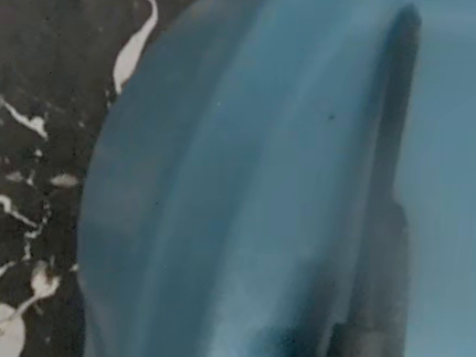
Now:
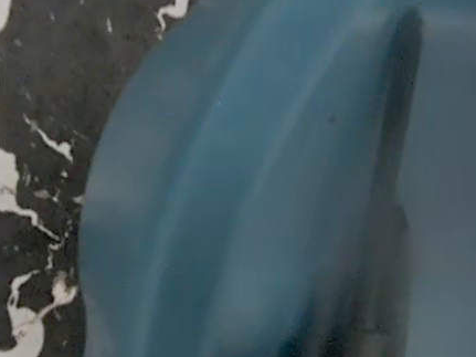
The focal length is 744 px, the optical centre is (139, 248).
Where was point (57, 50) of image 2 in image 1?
[24, 11]
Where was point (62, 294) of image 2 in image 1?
[43, 286]
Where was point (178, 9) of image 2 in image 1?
out of view
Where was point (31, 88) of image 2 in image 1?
out of view
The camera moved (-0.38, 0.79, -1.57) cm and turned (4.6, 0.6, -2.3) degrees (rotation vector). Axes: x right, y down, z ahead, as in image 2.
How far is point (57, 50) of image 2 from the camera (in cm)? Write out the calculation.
In image 1: (24, 11)
Lens distortion: small, but non-square pixels can throw off triangulation
Depth ≈ 14.4 cm
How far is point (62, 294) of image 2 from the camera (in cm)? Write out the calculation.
In image 1: (43, 286)
Lens distortion: small
Corrected for the turn = (43, 286) rotated by (-4.6, -0.6, 2.3) degrees = (32, 342)
Parallax in y = 342 - 294 = 48 px
Pixels from centre = 342 - 248 = 94 px
Depth = (focal length · move down - pixels from centre · move ahead) / parallax = (744 · 0.79 - 94 · (-1.57)) / 48 = (587.76 - (-147.58)) / 48 = 735.34 / 48 = 15.3 cm
